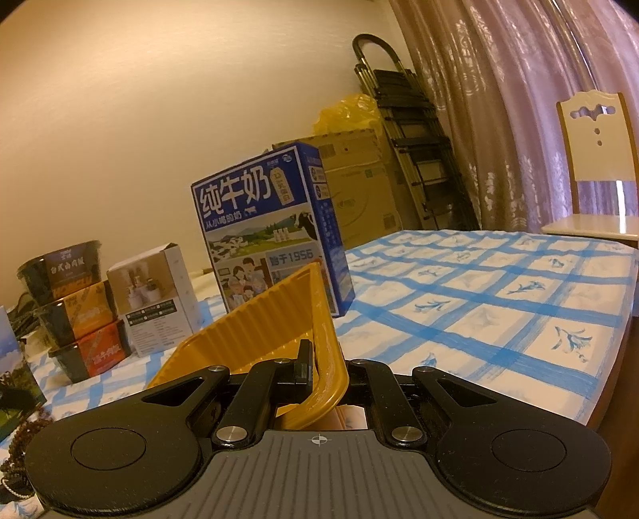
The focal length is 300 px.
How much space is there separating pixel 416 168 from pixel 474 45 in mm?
848

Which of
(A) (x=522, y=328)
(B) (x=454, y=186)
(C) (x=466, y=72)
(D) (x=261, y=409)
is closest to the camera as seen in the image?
(D) (x=261, y=409)

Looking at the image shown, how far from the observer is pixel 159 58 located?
3.463 ft

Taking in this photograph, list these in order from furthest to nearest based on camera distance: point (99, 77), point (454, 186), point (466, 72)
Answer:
point (454, 186) → point (466, 72) → point (99, 77)

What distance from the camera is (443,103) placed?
1529 mm

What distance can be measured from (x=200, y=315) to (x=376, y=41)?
6.543 ft

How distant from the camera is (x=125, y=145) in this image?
1.069 meters

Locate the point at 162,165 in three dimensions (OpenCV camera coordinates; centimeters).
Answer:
(-71.4, -50.7, 115.9)

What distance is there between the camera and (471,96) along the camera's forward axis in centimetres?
129.1

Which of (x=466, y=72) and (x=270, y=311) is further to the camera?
(x=466, y=72)

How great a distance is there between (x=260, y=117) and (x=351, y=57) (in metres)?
0.755

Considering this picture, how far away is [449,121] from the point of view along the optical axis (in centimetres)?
154.8

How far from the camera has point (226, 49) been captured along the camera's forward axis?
118.8cm

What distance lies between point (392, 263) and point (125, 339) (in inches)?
24.83

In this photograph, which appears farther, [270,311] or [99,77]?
[99,77]

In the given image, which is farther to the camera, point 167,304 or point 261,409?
point 167,304

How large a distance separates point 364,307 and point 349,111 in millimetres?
1124

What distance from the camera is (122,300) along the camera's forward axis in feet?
1.570

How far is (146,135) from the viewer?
110.6 centimetres

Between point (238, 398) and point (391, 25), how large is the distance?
2.399m

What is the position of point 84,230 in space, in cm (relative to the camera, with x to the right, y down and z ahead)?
(-105.7, -20.5, 103.1)

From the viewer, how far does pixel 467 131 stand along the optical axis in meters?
1.458

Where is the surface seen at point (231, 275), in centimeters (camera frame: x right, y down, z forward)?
(-15.7, -0.1, 52.0)
